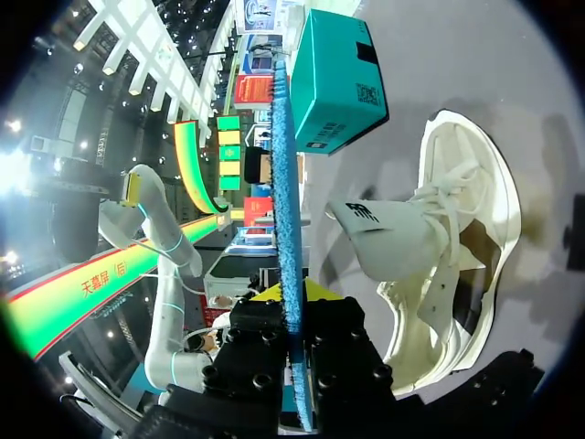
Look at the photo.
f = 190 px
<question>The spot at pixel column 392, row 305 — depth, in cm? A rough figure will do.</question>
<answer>15 centimeters</answer>
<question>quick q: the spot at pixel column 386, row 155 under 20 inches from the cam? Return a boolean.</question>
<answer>true</answer>
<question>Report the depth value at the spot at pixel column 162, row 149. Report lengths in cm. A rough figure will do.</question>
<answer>568 centimeters</answer>
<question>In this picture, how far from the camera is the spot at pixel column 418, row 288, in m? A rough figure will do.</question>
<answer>0.15 meters</answer>
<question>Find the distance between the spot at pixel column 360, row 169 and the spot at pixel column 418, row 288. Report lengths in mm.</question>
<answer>325 millimeters</answer>
